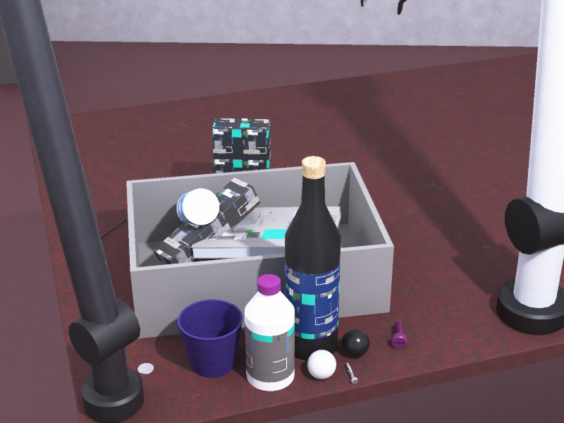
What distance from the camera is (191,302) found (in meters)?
1.375

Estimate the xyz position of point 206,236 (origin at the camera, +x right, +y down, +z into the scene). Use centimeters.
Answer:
(-11.6, 3.9, 146.4)

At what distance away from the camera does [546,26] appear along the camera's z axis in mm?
1211

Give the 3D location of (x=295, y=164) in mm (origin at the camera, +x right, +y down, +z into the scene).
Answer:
(27, -91, 1842)

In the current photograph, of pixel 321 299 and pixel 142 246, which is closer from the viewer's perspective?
pixel 321 299

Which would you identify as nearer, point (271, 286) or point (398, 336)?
point (271, 286)

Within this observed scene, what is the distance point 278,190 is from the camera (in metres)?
1.595

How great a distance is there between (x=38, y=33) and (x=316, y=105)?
108.7 centimetres

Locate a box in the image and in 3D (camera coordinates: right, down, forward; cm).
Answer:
(228, 217), at (-8.4, 0.9, 148.1)

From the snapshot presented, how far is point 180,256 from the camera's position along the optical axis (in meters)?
1.440

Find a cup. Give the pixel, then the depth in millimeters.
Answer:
(211, 326), 1356 millimeters

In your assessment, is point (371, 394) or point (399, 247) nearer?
point (371, 394)

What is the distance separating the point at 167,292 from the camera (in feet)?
4.461

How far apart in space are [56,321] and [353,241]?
1.465 m

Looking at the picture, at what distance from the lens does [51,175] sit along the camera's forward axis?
1101mm

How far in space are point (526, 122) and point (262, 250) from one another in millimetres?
824

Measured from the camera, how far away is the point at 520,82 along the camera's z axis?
2.169 meters

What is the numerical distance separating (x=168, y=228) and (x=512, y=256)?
574mm

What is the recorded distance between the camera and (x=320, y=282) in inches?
50.31
